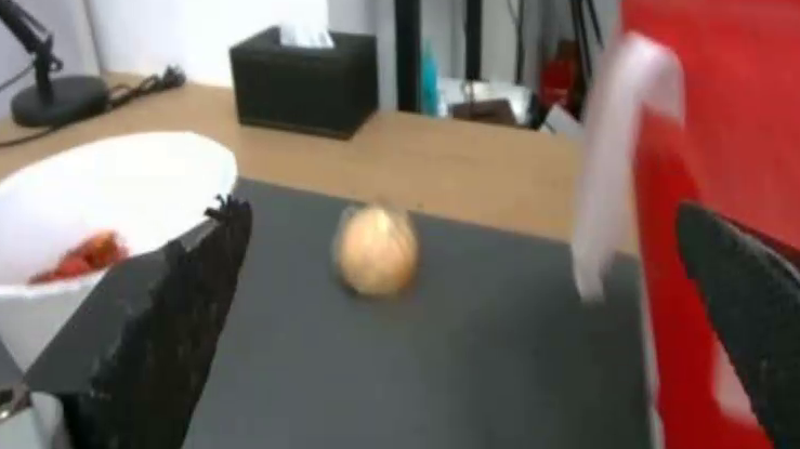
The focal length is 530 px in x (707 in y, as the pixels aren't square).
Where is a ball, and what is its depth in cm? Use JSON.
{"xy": [374, 249], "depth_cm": 51.2}
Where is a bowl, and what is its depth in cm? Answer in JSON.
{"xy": [87, 207], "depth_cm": 55.2}
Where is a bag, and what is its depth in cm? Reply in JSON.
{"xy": [797, 154], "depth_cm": 16.9}
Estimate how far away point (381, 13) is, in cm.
105.5
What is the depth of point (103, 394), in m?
0.08
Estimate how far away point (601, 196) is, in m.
0.26
